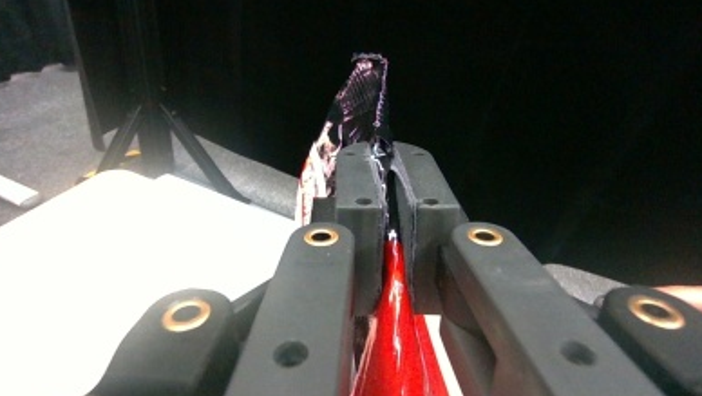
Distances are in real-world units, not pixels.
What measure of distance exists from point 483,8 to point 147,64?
0.991m

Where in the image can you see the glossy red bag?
(398, 340)

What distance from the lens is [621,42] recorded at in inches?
35.80

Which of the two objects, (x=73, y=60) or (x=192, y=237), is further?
(x=73, y=60)

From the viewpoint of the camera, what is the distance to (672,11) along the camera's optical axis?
85.6 cm

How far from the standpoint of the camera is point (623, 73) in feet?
3.090

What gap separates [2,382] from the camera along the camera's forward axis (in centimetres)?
24.7

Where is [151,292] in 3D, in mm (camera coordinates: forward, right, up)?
(319, -162, -76)

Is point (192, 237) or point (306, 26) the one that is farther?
point (306, 26)

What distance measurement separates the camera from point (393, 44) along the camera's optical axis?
41.87 inches

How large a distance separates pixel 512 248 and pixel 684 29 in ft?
3.749

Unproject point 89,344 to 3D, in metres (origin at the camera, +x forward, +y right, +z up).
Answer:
(0.275, -0.182, -0.102)

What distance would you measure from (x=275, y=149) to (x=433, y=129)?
54.6cm

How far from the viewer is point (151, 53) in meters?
1.204

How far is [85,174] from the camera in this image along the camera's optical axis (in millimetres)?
1442

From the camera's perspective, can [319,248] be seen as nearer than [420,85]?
Yes

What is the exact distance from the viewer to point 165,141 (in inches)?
55.97
